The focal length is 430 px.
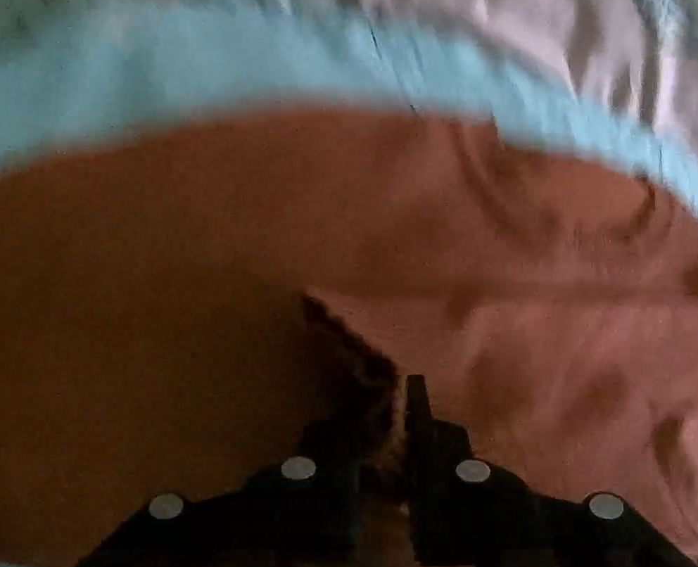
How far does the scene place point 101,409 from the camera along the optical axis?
0.133m

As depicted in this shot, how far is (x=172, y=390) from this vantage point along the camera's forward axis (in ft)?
0.470

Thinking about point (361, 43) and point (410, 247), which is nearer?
point (410, 247)

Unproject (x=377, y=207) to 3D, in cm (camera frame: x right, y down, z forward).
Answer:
(1.3, -3.5, 19.8)

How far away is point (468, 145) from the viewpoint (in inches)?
9.08

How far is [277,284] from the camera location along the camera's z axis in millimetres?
173

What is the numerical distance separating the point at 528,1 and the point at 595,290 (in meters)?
0.234

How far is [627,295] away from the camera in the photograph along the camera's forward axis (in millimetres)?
212

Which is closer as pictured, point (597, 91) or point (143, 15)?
point (143, 15)

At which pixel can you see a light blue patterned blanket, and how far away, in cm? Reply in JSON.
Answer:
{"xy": [225, 62], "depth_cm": 23.8}

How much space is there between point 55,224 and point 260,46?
175 mm

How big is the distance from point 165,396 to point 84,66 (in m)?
0.220

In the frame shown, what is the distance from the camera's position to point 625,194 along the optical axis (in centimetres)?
24.3

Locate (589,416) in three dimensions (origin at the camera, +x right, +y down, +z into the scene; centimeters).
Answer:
(10.9, 6.2, 17.0)

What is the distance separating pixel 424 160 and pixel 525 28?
18.5 cm

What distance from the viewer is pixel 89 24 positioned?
24.1 centimetres

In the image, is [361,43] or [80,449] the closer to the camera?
[80,449]

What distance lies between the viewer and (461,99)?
27.0cm

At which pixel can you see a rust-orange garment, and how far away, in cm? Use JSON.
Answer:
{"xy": [148, 308], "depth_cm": 15.7}
